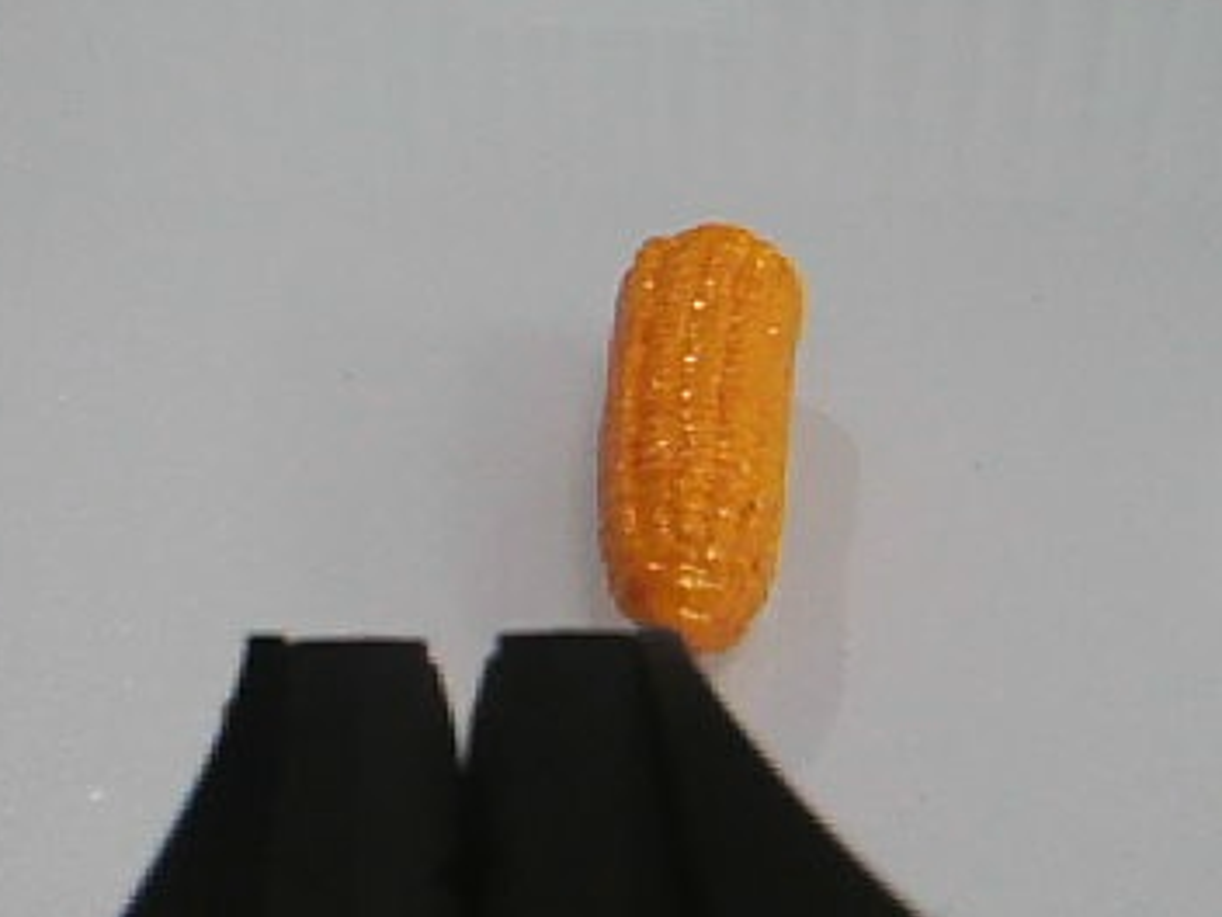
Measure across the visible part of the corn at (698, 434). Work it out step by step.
Actual size ≈ 3.9 cm
Endpoints: (605, 427), (785, 442)
Size in the image = √((785 − 605)² + (442 − 427)²) = 181 px
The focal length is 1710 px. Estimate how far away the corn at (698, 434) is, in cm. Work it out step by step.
Distance from the camera = focal length × actual size ÷ size in the image = 1710 × 3.9 ÷ 181 = 36.8 cm
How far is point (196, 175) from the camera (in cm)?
56.9
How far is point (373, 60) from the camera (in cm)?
64.8
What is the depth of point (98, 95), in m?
0.63
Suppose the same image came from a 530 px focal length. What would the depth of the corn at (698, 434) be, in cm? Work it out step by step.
Distance from the camera = focal length × actual size ÷ size in the image = 530 × 3.9 ÷ 181 = 11.4 cm
